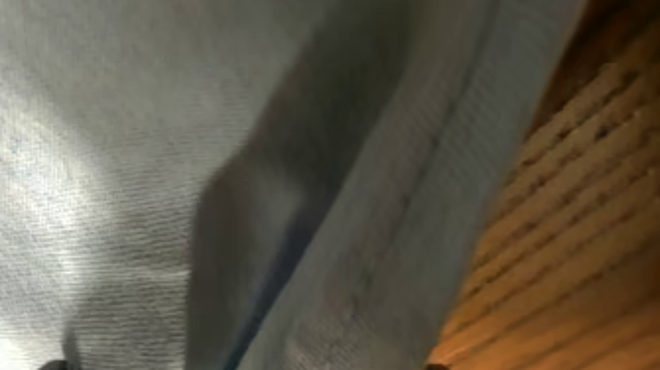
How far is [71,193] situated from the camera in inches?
3.36

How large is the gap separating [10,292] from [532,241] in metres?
0.078

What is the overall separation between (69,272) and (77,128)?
2.5 centimetres

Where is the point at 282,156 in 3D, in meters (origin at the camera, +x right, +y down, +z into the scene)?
(-0.006, -0.004, 0.082)

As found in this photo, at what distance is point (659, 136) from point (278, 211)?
0.154 feet

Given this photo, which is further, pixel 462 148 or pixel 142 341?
pixel 142 341

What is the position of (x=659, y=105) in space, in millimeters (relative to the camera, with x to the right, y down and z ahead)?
(37, -9, 78)

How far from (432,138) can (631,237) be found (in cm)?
4.0

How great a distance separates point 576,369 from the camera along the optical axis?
0.394ft

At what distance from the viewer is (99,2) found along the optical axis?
0.226 ft

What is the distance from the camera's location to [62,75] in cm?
7.5

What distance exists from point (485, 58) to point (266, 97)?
2.6 centimetres

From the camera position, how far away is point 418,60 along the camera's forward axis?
0.231 ft

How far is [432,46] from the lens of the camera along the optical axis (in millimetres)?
68

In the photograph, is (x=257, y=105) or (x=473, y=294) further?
(x=473, y=294)

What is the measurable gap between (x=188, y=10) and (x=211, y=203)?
0.028 metres

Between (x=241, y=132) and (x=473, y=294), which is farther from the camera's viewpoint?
(x=473, y=294)

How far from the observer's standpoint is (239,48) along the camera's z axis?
0.240 feet

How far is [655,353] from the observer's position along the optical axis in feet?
0.374

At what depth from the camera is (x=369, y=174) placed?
2.94 inches

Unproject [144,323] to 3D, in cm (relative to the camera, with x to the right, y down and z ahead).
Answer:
(-2.8, 2.1, 9.5)
